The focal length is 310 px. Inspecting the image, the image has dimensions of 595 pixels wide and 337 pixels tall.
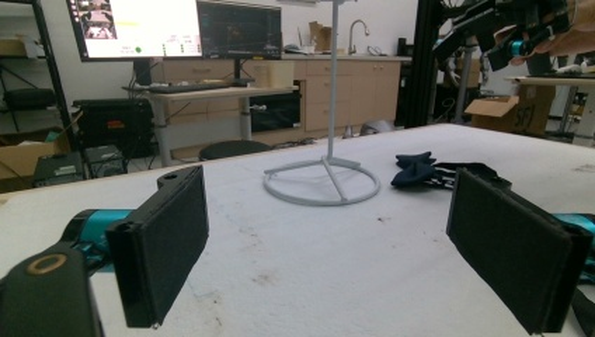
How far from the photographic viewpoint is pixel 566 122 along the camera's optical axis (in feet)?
10.668

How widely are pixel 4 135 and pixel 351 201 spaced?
2688mm

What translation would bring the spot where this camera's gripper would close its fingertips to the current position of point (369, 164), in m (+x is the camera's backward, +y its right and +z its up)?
(-0.316, 0.092, 0.012)

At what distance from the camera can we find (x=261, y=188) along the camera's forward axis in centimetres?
35.0

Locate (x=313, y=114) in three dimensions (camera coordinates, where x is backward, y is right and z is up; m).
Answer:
(-3.070, 0.158, 0.544)

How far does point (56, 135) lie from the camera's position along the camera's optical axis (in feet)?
6.769

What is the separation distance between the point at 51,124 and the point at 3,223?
2766mm

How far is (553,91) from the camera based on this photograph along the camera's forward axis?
6.575 ft

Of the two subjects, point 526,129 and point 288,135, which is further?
point 288,135

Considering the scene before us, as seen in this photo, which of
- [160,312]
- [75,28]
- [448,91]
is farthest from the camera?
[448,91]

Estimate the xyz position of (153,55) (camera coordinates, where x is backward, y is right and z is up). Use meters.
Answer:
(-1.548, -0.737, 0.578)

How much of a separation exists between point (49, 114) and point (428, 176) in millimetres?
2978

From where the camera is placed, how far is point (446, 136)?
58.5 cm

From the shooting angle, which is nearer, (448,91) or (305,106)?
(305,106)

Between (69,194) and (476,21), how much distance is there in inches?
20.41

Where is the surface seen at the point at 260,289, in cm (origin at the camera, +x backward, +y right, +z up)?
(-19.4, -2.4, -7.7)

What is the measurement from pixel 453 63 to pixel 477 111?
1.441 m

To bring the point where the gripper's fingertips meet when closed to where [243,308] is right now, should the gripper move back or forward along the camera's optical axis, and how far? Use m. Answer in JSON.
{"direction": "forward", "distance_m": 0.066}

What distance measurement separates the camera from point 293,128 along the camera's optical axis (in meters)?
3.033

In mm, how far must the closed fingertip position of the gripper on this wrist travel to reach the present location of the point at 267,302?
106

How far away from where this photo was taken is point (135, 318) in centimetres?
6.1

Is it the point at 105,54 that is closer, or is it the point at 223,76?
the point at 105,54

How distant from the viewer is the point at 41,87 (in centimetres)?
241.5

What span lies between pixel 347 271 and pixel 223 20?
1891 millimetres

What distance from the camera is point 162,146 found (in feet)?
5.725

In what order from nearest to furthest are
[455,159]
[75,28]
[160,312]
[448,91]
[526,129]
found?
[160,312]
[455,159]
[75,28]
[526,129]
[448,91]

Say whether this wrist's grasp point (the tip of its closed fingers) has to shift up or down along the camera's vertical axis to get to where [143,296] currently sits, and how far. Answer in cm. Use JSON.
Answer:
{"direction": "down", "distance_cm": 1.9}
